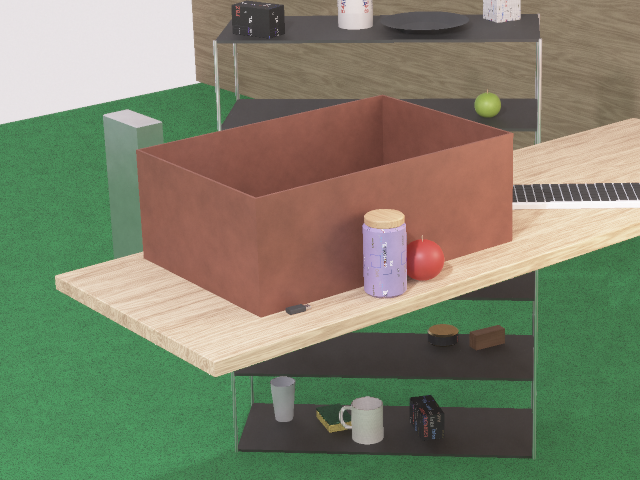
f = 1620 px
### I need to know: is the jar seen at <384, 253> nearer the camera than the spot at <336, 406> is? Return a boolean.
true

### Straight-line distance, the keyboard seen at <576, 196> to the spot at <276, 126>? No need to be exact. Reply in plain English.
The actual distance between the keyboard seen at <576, 196> and the spot at <276, 126> is close to 0.6 m.

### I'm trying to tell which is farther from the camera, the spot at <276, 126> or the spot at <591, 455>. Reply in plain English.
In this photo, of the spot at <276, 126> and the spot at <591, 455>, the more distant one is the spot at <591, 455>.

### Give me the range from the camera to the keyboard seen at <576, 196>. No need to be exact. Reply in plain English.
The keyboard seen at <576, 196> sits 3.4 m from the camera.

